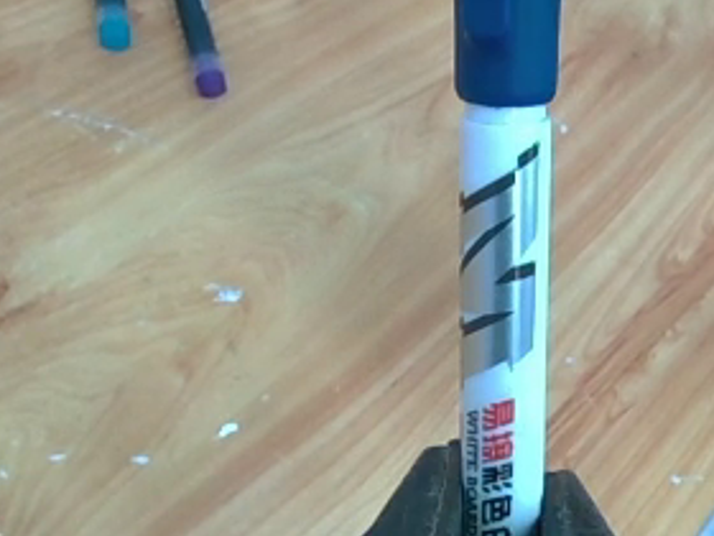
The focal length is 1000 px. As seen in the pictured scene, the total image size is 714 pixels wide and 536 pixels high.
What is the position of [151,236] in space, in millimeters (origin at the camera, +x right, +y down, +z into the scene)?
(-61, -9, 315)

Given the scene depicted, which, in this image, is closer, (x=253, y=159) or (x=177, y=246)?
(x=177, y=246)

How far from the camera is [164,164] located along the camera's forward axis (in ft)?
1.072

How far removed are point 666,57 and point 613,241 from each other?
0.110 meters

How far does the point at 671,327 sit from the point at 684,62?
13.8 centimetres

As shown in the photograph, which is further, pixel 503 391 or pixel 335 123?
pixel 335 123

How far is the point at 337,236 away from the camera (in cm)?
33.9

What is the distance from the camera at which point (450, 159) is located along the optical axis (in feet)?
1.214

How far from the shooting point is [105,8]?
335mm

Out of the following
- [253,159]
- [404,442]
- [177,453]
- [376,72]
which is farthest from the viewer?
[376,72]

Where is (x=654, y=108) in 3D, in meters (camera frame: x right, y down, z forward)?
(0.129, -0.069, 0.425)

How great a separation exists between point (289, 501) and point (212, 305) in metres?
0.064

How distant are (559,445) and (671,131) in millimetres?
163

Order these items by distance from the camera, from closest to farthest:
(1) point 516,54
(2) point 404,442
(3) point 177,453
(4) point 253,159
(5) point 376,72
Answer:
(1) point 516,54 → (3) point 177,453 → (2) point 404,442 → (4) point 253,159 → (5) point 376,72

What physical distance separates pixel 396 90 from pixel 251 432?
14.4 centimetres

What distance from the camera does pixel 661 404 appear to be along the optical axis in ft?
1.181

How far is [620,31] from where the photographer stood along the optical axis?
43.7 centimetres

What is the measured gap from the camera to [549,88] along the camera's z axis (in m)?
0.104

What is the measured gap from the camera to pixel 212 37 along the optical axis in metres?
0.346

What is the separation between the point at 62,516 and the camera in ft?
0.889

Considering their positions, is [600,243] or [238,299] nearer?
[238,299]

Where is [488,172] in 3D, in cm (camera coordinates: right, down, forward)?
(1.4, -1.0, 10.4)

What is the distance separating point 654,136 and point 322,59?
147mm
